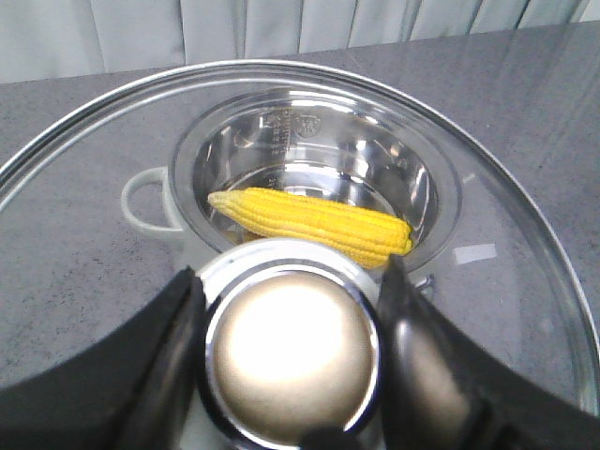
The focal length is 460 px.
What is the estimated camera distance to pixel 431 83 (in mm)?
752

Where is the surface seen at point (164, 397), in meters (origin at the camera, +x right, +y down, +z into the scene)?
(-0.025, 0.035, 0.084)

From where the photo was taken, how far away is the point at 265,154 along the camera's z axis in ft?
1.533

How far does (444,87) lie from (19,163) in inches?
27.18

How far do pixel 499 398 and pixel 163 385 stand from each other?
0.185 feet

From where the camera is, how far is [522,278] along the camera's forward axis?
48.5cm

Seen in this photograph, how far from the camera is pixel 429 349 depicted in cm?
9.0

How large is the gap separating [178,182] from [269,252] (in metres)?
0.241

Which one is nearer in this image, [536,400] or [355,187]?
[536,400]

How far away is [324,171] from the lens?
0.480 metres

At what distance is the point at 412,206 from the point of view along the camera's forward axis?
1.347ft

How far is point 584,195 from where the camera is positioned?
588mm

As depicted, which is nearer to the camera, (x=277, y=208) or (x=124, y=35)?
(x=277, y=208)

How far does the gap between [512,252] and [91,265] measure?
44.0 centimetres

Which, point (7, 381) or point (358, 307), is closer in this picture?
point (358, 307)

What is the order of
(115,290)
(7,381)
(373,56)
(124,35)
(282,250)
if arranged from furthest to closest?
(373,56) → (124,35) → (115,290) → (7,381) → (282,250)

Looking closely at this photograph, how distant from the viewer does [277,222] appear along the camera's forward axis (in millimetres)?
398

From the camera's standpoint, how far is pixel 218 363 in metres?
0.104

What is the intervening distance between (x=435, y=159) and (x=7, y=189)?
0.325 metres

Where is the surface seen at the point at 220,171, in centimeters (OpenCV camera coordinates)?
(-7.5, -3.1, 43.0)

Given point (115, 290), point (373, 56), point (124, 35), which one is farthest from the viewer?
point (373, 56)

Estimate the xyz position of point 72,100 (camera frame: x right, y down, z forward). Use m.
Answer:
(-0.312, -0.142, 0.634)

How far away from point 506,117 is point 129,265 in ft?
1.875
